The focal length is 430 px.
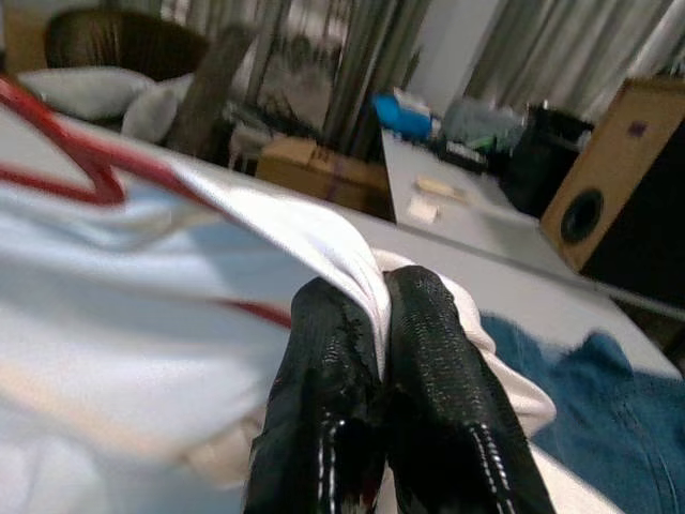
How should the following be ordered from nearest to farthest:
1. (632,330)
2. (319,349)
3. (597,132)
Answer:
1. (319,349)
2. (632,330)
3. (597,132)

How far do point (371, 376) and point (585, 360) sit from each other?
0.451 m

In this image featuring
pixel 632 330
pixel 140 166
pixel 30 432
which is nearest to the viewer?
pixel 140 166

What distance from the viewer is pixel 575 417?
33.3cm

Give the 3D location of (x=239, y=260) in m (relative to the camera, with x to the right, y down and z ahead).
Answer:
(-0.024, 0.001, 0.102)

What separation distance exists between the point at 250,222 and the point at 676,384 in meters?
0.412

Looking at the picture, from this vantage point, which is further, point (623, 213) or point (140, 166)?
point (623, 213)

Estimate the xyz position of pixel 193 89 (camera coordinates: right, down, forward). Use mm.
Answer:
(-440, -491, 1260)

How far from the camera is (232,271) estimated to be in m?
0.103

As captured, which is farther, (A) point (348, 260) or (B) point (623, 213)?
(B) point (623, 213)

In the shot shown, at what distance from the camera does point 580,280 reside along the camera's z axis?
0.748m

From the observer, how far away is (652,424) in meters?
0.329

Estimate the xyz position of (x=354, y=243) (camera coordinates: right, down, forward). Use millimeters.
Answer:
(3, -2, 83)

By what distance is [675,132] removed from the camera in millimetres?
657

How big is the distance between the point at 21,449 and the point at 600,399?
0.396m

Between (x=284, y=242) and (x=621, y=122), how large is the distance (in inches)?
36.43

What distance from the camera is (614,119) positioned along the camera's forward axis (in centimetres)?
81.7

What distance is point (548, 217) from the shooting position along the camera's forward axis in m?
0.911

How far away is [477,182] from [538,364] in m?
0.797

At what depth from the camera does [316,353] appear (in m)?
0.062

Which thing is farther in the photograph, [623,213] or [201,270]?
[623,213]

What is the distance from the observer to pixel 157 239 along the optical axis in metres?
0.107
